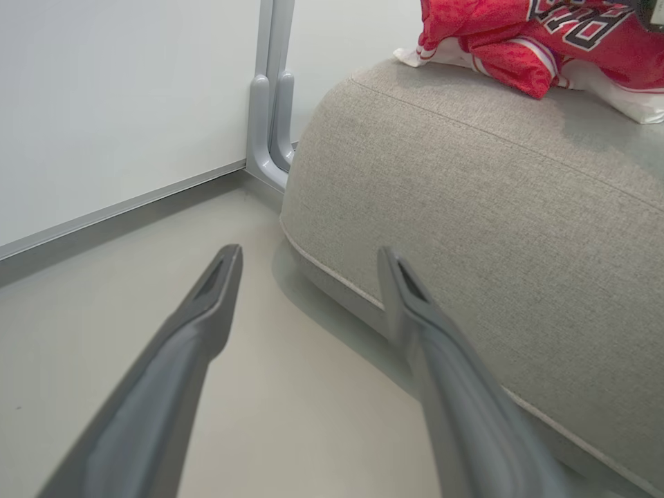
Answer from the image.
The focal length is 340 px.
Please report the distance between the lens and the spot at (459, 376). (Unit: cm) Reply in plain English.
Somewhere near 6.9cm.

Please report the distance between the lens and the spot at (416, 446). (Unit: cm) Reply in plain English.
Somewhere near 41.1cm.

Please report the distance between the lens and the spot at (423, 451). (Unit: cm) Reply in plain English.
Somewhere near 41.0cm.

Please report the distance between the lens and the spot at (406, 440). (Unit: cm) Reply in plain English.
Somewhere near 41.3cm.

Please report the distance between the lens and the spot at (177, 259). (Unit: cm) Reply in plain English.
Somewhere near 52.5cm.

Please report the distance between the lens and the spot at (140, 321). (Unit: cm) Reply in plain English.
Somewhere near 43.2cm.

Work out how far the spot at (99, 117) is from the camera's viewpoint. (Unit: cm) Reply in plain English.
The spot at (99, 117) sits about 38.7cm away.

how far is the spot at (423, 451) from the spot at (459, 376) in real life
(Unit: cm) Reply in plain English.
Just about 41.1cm.

